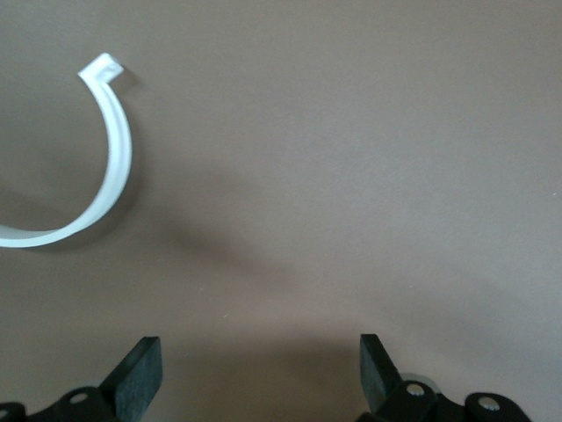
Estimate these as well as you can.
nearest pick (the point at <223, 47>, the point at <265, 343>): the point at <223, 47>
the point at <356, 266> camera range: 31.2 cm
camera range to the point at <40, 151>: 26.6 cm
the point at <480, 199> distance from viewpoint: 31.4 cm
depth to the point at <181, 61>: 26.7 cm
